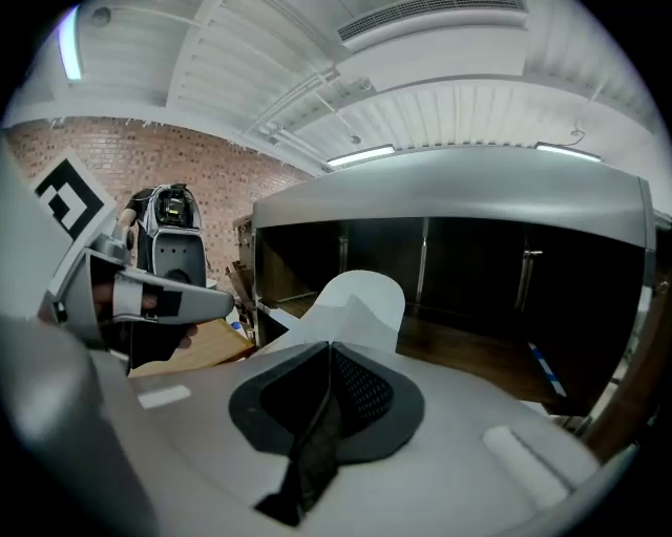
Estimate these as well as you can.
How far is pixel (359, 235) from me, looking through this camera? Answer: About 27.6 in from the camera.
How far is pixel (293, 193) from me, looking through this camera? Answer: About 11.3 in from the camera.
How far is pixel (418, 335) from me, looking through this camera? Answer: About 12.8 in from the camera.
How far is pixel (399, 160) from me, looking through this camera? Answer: About 6.2 in from the camera.
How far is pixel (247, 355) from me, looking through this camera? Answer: About 15.5 in from the camera.
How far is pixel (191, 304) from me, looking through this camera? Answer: About 3.8 in from the camera.
